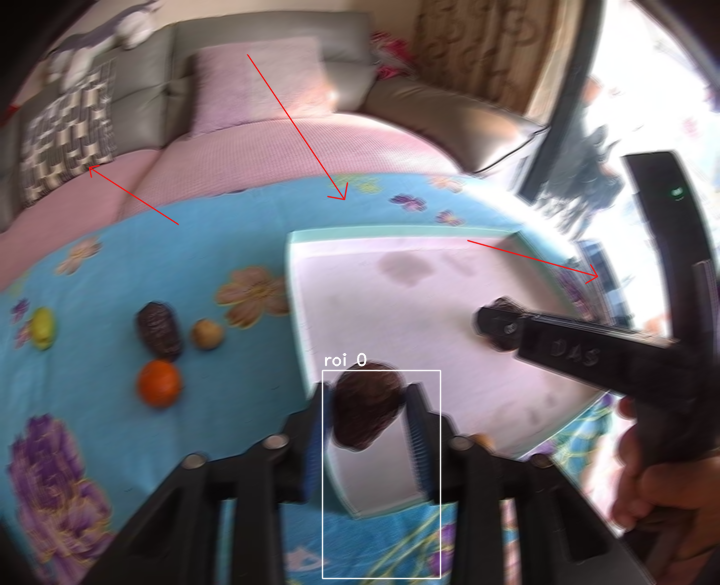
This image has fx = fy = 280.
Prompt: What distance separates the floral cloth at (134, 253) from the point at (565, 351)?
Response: It's about 392 mm.

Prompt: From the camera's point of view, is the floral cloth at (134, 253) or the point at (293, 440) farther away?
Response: The floral cloth at (134, 253) is further.

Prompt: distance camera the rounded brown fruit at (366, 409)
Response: Close to 117 mm.

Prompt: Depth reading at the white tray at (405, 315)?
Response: It's about 238 mm away.

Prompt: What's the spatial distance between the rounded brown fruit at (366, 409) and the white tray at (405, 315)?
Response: I'd say 133 mm.

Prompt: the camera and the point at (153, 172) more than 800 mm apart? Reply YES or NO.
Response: NO

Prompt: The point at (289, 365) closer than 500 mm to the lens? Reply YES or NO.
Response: YES

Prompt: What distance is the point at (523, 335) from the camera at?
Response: Close to 102 mm.

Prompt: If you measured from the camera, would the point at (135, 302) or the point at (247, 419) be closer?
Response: That's the point at (247, 419).

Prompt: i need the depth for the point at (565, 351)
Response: Approximately 83 mm.

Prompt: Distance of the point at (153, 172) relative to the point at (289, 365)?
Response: Around 547 mm, point to point.

